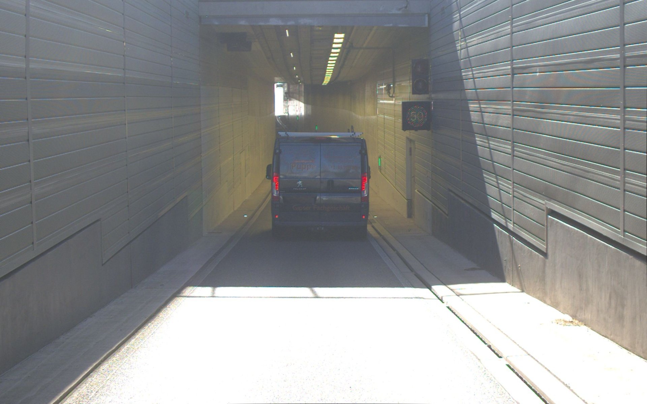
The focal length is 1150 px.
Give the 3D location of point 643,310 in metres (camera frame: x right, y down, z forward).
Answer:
(2.60, 0.90, 9.32)

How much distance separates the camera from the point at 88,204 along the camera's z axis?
11441 millimetres

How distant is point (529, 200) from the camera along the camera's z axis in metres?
14.2

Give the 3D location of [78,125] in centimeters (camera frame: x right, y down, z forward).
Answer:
(-232, -69, 1103)

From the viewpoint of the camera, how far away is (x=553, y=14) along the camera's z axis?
1257 centimetres

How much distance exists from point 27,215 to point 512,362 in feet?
13.4

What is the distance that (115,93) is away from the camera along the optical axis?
13.1 m

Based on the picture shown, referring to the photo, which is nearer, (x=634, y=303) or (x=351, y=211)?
(x=634, y=303)

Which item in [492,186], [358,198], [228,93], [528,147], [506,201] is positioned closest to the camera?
[528,147]

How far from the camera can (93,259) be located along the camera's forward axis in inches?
458

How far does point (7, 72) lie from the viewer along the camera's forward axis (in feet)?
28.1

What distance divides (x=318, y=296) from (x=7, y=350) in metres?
5.80

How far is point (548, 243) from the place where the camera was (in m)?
13.1

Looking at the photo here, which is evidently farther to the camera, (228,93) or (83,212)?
(228,93)

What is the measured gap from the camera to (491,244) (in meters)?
17.3

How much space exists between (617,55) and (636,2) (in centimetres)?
72

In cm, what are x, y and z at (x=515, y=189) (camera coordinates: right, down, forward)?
(255, -12, 1522)

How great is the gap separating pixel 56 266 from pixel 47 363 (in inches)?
53.4

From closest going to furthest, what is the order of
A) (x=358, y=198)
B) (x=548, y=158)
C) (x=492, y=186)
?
(x=548, y=158), (x=492, y=186), (x=358, y=198)

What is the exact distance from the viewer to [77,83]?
435 inches

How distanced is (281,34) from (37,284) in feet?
68.8

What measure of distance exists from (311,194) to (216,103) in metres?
4.04

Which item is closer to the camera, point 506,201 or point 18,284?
point 18,284
